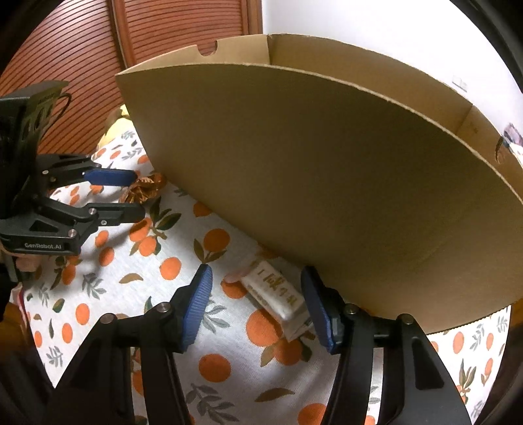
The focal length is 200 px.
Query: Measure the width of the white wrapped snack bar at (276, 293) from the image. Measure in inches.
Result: Roughly 0.9 in
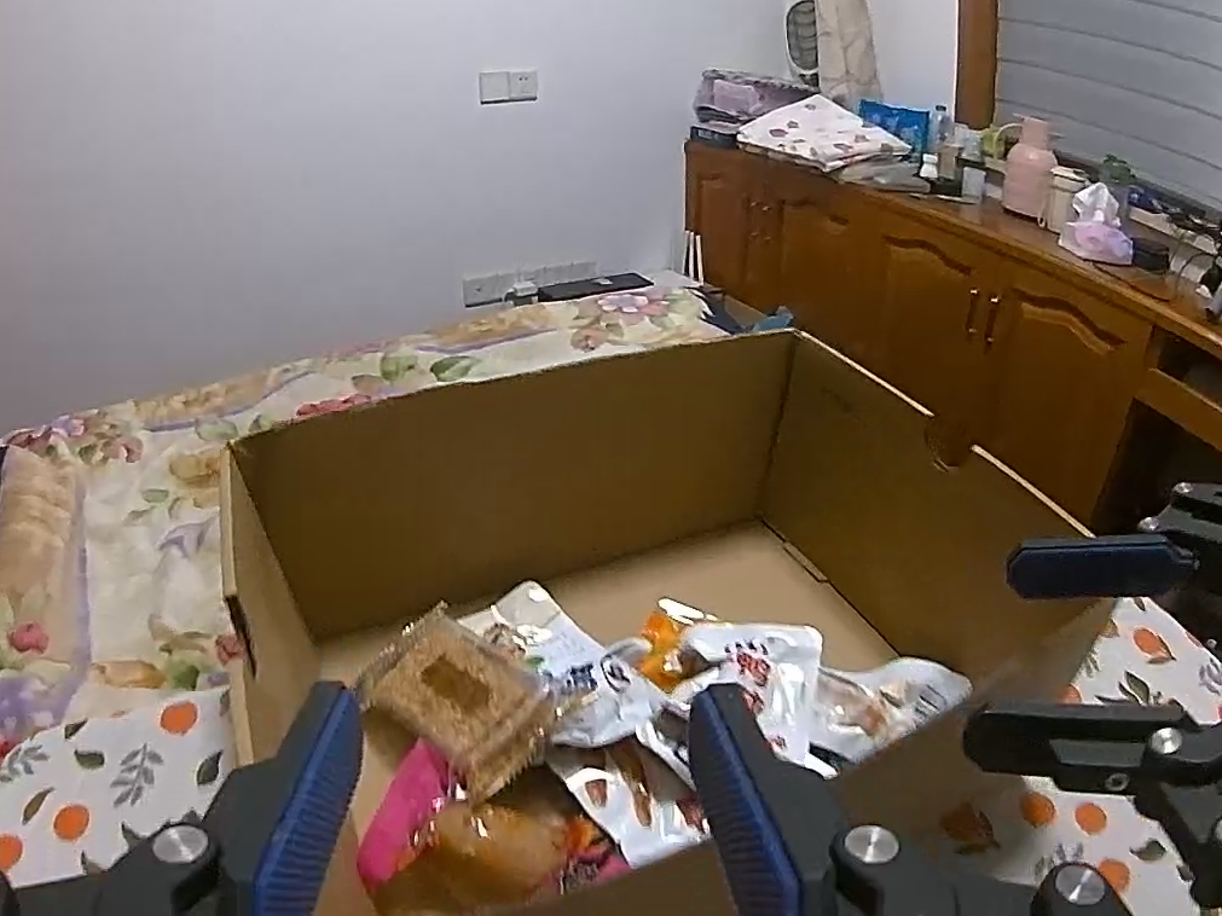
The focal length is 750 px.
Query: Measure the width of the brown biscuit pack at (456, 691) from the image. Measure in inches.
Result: Roughly 2.0 in
